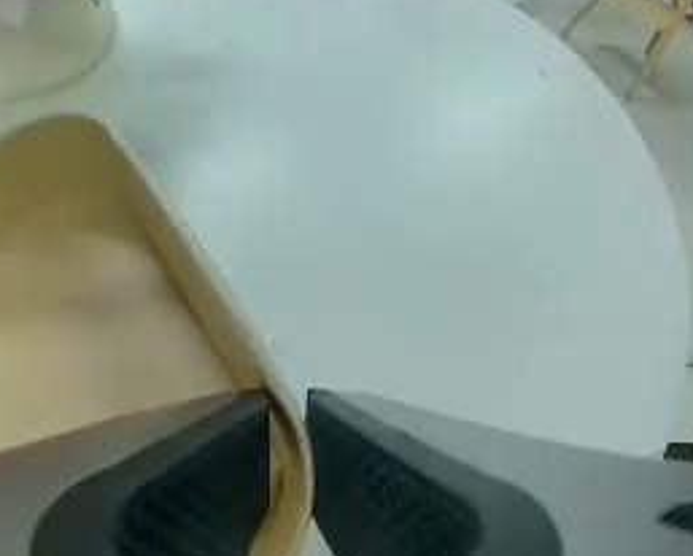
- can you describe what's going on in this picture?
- a gripper with two dark-padded fingers is at the edge of a tan, tray-like container on a round white table. part of a clear, rounded object shows in the top left corner. beyond the table there's a pale floor and some light-coloured legs of what looks like furniture.
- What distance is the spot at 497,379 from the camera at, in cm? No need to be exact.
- 21cm
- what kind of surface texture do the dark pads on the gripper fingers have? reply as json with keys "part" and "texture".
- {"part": "gripper pads", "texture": "ridged"}
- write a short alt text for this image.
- a gripper with dark pads at the rim of a tan tray on a round white table.
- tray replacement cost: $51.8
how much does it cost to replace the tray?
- replacing the tray costs $51.8.
